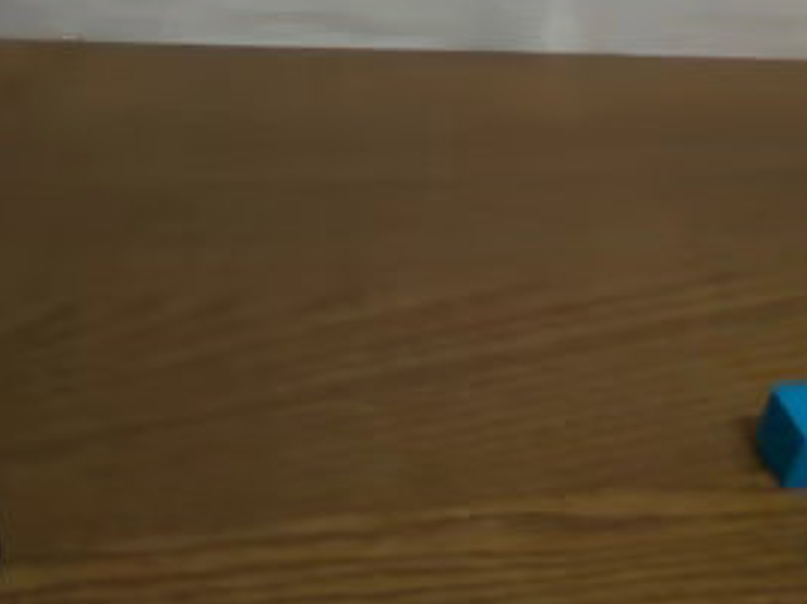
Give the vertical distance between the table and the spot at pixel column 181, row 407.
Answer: 0 mm
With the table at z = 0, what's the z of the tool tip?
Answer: 181 mm
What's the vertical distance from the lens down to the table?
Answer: 259 mm
